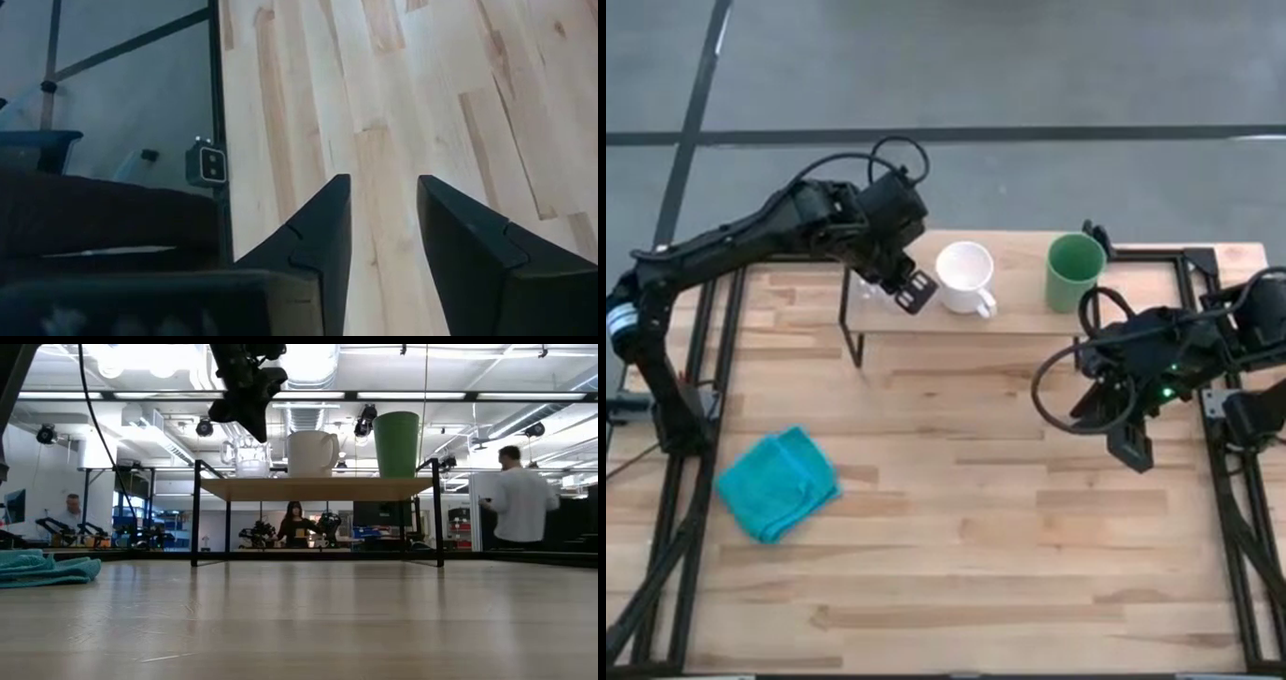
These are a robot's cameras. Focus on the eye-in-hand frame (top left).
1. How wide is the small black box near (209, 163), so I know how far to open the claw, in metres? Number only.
0.049
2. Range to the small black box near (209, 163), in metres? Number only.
0.482
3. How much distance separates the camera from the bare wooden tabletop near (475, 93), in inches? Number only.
17.2
